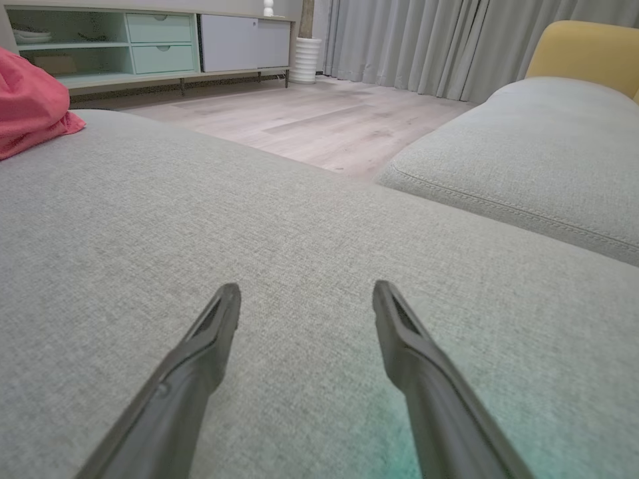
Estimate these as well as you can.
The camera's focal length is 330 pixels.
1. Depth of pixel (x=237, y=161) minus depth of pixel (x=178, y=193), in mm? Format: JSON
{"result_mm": 76}
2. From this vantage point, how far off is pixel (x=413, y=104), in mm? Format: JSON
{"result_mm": 2766}
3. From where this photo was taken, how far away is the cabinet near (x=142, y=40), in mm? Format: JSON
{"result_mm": 1793}
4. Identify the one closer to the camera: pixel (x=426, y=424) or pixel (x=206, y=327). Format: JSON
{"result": "pixel (x=426, y=424)"}
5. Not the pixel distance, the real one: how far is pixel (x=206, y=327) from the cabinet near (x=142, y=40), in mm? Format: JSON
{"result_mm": 2242}
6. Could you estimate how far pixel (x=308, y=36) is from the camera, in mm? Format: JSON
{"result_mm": 3090}
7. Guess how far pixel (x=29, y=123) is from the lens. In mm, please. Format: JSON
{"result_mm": 261}
